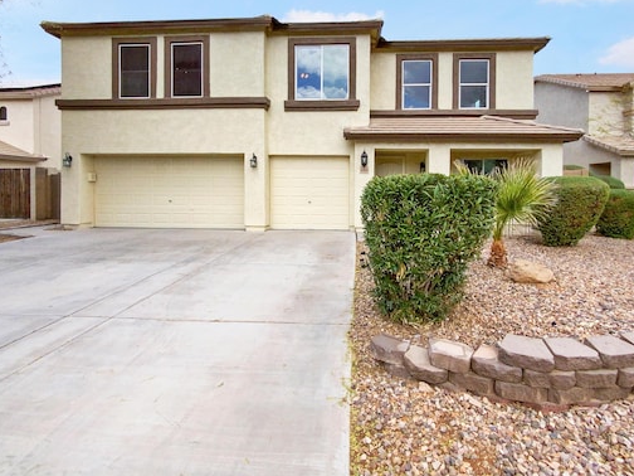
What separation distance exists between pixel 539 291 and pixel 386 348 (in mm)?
2715

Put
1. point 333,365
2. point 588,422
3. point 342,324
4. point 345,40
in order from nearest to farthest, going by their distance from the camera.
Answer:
point 588,422, point 333,365, point 342,324, point 345,40

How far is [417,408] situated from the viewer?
291 cm

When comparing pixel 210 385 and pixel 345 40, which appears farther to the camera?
pixel 345 40

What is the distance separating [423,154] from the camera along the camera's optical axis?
1243 cm

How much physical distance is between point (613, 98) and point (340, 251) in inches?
668

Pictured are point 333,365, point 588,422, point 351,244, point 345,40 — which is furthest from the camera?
point 345,40

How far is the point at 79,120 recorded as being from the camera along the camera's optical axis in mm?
12244

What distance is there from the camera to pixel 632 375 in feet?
9.85

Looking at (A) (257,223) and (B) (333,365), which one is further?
(A) (257,223)

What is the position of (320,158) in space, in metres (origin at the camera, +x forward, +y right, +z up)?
(11.96, 0.10, 2.31)

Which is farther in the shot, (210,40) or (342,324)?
(210,40)

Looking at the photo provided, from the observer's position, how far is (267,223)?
1207cm

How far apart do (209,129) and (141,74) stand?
8.55 ft

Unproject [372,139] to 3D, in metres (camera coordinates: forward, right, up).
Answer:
(11.13, 1.52, 2.67)

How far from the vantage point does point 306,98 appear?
38.6 ft

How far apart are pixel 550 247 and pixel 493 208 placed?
15.9ft

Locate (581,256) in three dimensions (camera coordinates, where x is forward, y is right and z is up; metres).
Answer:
(7.12, 4.60, -0.31)

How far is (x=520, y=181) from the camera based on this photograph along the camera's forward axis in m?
5.89

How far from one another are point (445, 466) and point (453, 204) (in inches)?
81.4

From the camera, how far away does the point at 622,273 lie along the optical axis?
5.91 meters

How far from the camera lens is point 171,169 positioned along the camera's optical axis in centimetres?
1249

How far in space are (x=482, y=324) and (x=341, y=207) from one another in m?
8.26
